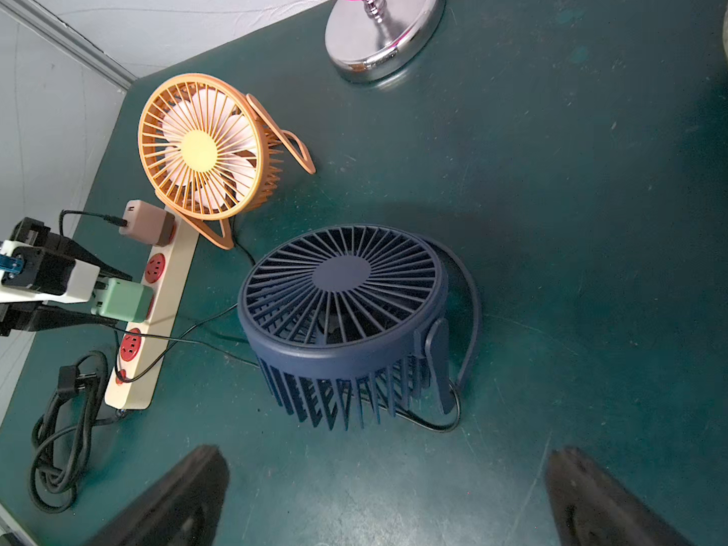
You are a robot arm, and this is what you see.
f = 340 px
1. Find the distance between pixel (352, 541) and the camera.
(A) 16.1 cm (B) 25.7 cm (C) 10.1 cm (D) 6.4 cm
(B) 25.7 cm
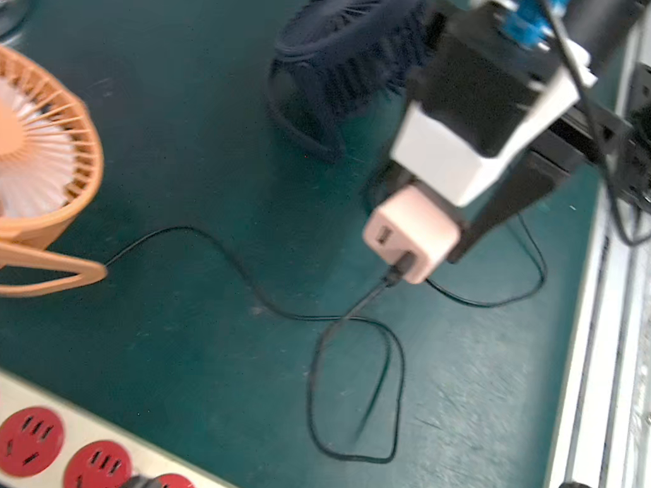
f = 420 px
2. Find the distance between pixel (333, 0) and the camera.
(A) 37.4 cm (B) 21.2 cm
(A) 37.4 cm
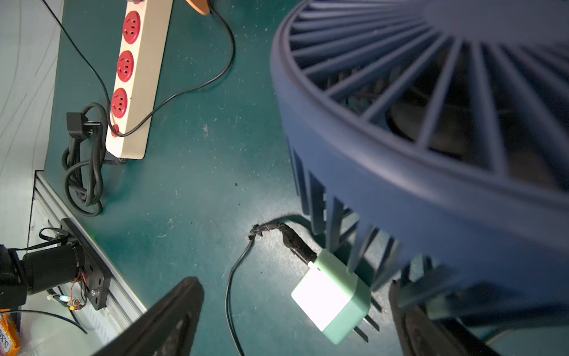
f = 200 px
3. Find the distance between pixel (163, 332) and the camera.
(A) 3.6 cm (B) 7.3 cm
(B) 7.3 cm
